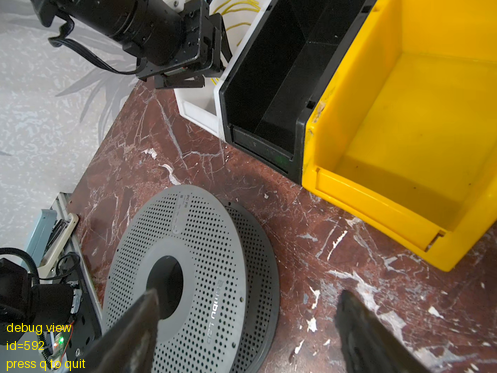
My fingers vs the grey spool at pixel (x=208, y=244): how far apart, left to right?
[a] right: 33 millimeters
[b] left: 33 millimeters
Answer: b
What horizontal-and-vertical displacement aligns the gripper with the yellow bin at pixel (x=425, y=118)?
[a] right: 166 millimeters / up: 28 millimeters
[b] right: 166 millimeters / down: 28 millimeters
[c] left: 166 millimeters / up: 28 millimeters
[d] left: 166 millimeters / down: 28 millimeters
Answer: a
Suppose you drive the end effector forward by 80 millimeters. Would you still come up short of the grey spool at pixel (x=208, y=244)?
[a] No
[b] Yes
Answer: b
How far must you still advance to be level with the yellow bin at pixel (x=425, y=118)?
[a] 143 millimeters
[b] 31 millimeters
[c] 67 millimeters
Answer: a
